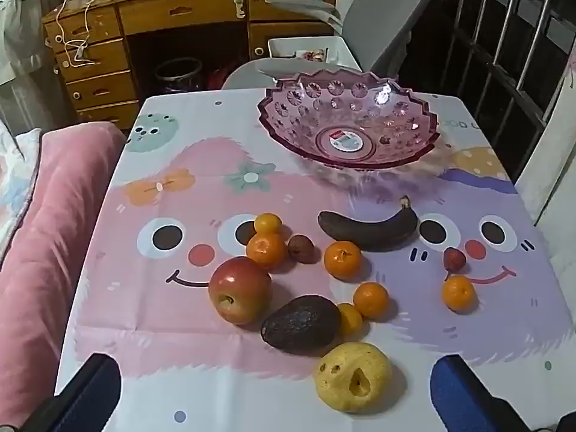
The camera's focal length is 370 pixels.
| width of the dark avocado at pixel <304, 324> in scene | 2 inches |
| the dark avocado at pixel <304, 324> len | 3 inches |
